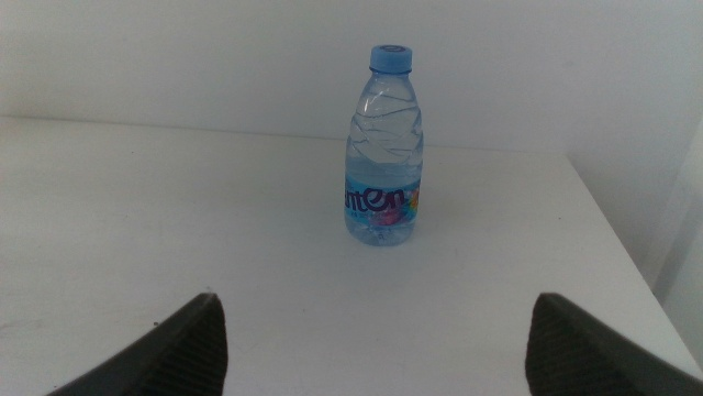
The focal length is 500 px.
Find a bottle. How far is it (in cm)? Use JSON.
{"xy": [385, 142], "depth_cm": 39.2}
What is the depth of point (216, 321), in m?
0.111
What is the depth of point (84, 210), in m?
0.469
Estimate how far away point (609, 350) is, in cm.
8.8
